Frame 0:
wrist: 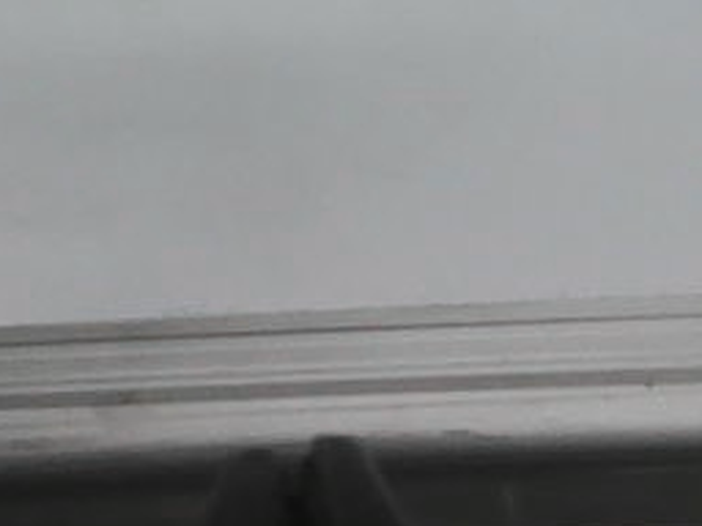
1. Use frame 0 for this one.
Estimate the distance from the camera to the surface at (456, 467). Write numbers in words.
nineteen centimetres
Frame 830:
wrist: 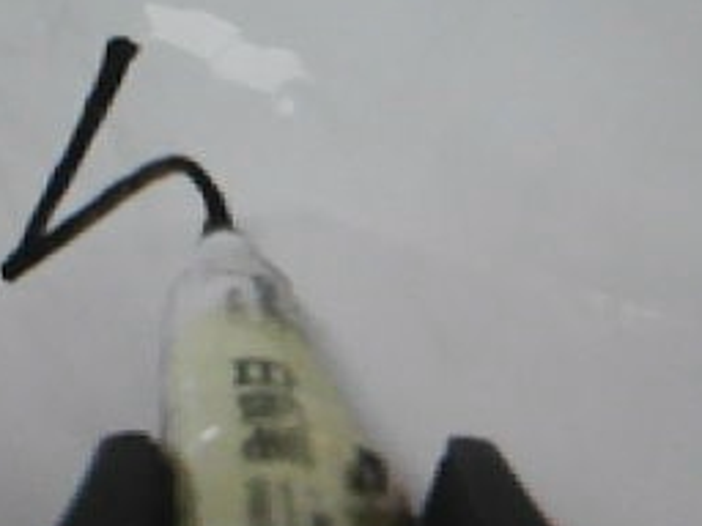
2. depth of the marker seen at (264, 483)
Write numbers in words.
nine centimetres
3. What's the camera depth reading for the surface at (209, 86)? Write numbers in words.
nineteen centimetres
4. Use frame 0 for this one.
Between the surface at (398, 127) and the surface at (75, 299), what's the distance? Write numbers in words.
five centimetres
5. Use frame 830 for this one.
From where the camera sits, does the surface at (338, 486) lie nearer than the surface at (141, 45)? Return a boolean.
true
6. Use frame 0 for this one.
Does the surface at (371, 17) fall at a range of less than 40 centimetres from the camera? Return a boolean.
true
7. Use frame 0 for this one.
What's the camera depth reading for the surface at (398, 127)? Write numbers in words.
twenty centimetres
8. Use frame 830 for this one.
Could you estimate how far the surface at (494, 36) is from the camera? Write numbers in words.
seventeen centimetres
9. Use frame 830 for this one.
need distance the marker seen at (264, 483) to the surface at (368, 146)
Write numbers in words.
nine centimetres
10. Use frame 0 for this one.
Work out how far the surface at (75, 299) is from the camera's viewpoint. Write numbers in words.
twenty centimetres
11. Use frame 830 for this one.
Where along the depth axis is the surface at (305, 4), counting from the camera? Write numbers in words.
eighteen centimetres
